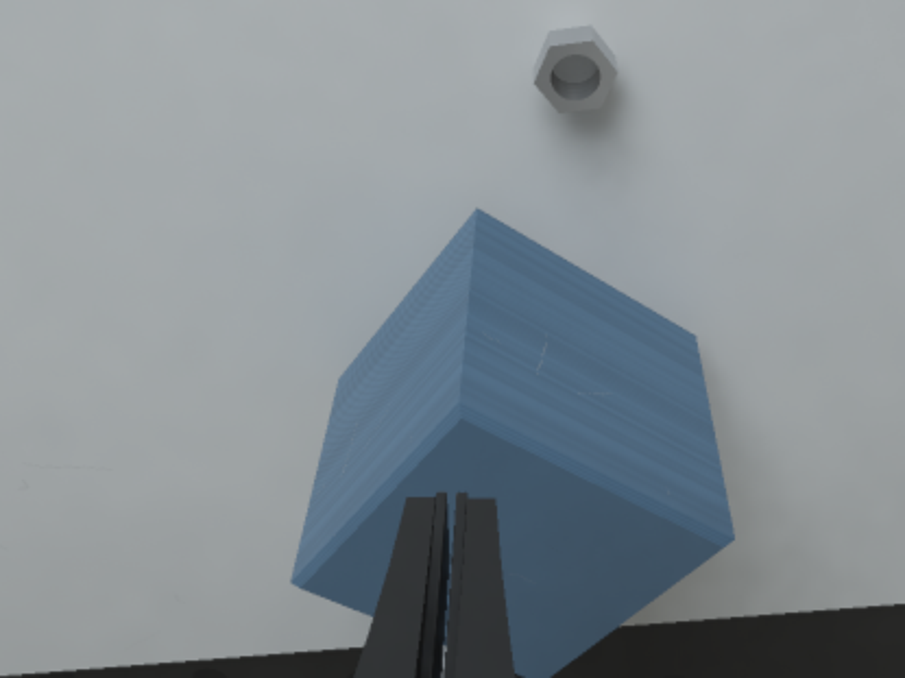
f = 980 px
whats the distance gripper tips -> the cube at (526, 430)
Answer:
Approximately 5 centimetres.
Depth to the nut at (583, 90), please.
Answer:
Approximately 17 centimetres.
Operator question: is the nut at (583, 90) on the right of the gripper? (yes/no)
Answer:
Yes.
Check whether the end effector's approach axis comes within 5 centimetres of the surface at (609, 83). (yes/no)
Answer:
Yes.
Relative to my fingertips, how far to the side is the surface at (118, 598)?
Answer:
11 centimetres left.
